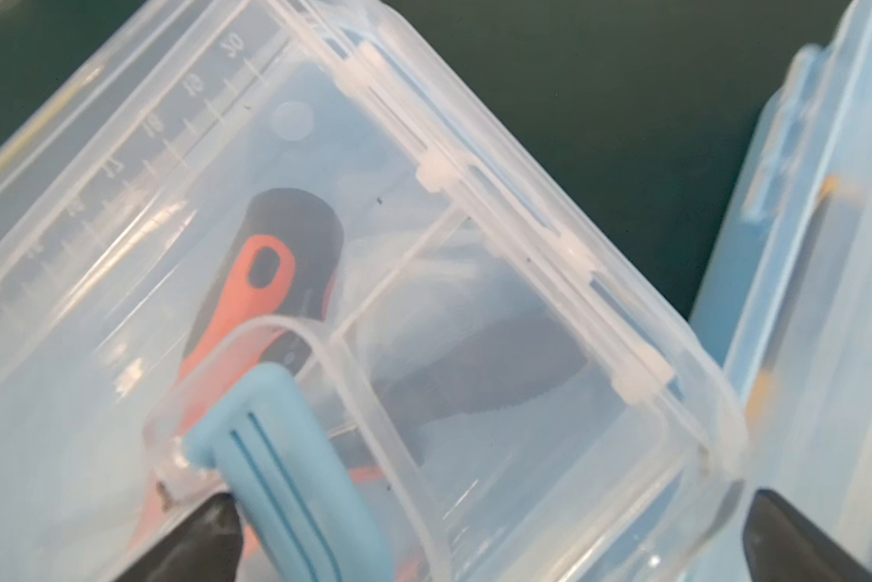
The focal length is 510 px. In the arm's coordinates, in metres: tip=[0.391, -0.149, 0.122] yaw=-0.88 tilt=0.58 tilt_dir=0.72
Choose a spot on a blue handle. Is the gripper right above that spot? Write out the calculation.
Blue handle: at (259, 449)
Where the gripper would land: (501, 409)
Offset right in the picture ~ -0.044 m
Offset up in the picture ~ 0.014 m (measured in the arm's xy plane; from this camera angle, the point appears below the landing spot)
Picture right, in the arm's axes = (cos(yaw), sin(yaw)) = (cos(-0.88), sin(-0.88)) = (0.637, -0.771)
Picture up, in the arm's axes = (-sin(yaw), cos(yaw)) = (0.771, 0.637)
Move = offset right * picture right + offset up * picture up = -0.044 * (0.637, -0.771) + 0.014 * (0.771, 0.637) = (-0.017, 0.043) m
Goal = tip + move = (0.391, -0.149) + (-0.017, 0.043) = (0.374, -0.106) m
Length of the move = sqrt((-0.017)**2 + 0.043**2) = 0.046 m
Lined up (within 0.02 m)? 0.046 >= 0.02, so no
